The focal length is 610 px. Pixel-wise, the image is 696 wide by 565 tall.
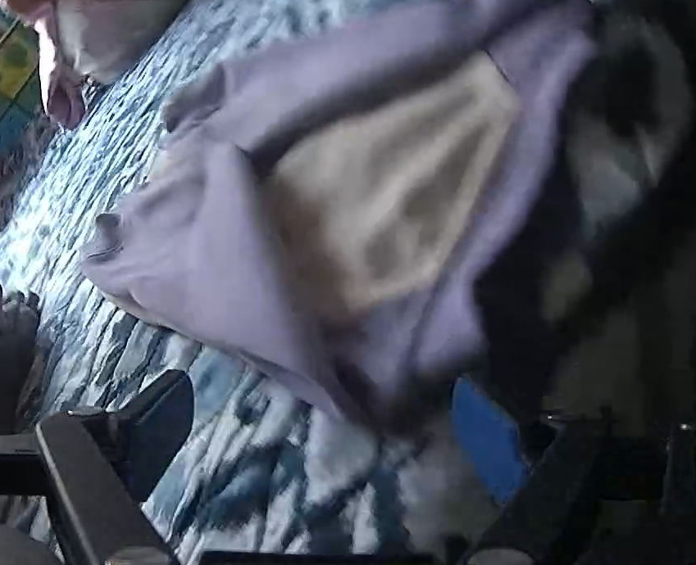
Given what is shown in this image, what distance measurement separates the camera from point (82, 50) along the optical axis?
3.593 ft

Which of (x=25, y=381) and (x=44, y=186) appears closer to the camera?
(x=25, y=381)

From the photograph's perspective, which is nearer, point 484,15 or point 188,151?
point 484,15

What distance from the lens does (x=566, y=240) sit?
18.4 cm

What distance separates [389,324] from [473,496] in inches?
2.44

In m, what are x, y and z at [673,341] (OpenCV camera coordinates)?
(0.099, 0.019, 0.166)

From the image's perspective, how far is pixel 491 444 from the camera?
10.7 centimetres

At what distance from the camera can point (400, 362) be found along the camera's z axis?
7.08 inches

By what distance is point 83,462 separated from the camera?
3.13 inches

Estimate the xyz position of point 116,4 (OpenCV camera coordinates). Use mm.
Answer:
(-427, -513, 994)

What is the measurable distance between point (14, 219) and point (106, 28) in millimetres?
545

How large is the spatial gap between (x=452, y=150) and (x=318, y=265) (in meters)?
0.069

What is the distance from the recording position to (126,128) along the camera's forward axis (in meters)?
0.750

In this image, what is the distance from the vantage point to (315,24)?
1.378ft

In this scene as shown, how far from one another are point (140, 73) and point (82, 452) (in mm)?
988

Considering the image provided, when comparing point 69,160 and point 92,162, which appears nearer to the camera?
point 92,162

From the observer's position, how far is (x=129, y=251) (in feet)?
1.337
